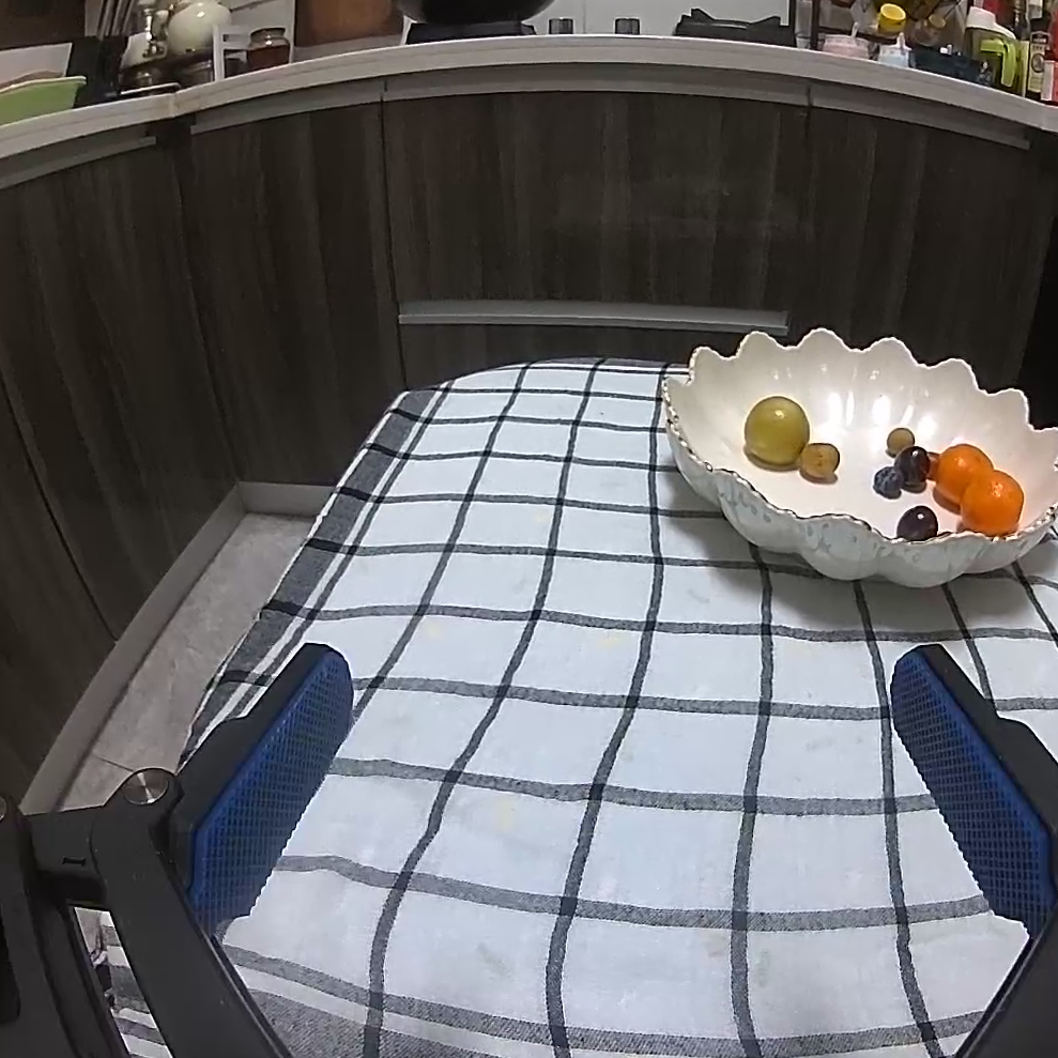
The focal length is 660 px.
Would you say the yellow-green fruit near [775, 432] is narrower than 2.2 centimeters? (Y/N) N
In the displayed image, does the speckled tan round fruit near [822, 456] lie down or up relative to the checked cloth near [619, 852]? up
Is the white scalloped bowl near [857, 394] supposed to come closer to the camera or go farther from the camera to get to the checked cloth near [619, 852]? closer
From the white scalloped bowl near [857, 394] to the speckled tan round fruit near [822, 456]: what is the 3D move in camera-relative left/right, up/down and forward/back? (Unit: centimetres) left by 5.7, then down by 5.2, then back by 8.0
The yellow-green fruit near [775, 432] stays where it is. Does the checked cloth near [619, 852] need to move up or down in the image to get there? up
Horizontally in the photo, is the path from the checked cloth near [619, 852] to the speckled tan round fruit near [822, 456] to the right or to the left? right
If the gripper picked up the checked cloth near [619, 852], would it bring it closer to the camera or farther from the camera to place it at the yellow-green fruit near [775, 432]? farther
